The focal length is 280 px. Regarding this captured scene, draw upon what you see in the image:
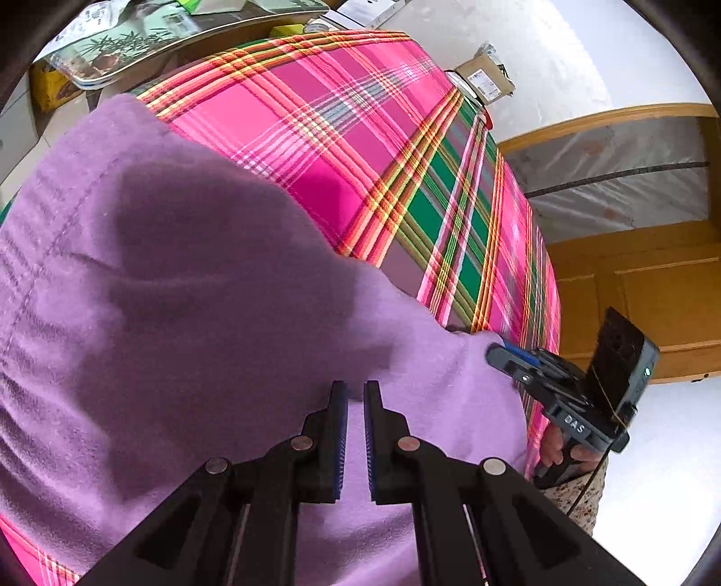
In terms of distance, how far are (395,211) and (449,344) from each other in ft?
0.319

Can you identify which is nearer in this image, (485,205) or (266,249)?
(266,249)

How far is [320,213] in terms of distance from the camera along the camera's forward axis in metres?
0.138

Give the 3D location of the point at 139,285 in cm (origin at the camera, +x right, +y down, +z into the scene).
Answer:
(-7.4, -1.0, 7.2)

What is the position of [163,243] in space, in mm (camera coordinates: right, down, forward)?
(-68, -25, 77)

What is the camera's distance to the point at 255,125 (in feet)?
0.377

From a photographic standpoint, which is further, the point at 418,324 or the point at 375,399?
the point at 418,324

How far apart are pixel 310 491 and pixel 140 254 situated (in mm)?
92

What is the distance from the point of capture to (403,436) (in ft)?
0.283

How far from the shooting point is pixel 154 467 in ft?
0.233

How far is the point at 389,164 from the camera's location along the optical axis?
18.1 centimetres

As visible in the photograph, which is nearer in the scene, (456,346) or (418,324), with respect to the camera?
(418,324)

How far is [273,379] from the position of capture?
10.6 centimetres

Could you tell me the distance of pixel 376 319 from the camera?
0.137 meters

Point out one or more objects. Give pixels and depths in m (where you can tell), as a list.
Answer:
- purple garment (180,315): 0.082 m
- cardboard box (487,75)
- wooden door (653,293)

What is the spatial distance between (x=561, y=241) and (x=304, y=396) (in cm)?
199.8

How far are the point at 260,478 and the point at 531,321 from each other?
1.428 feet

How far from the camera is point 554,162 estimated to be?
42.31 inches
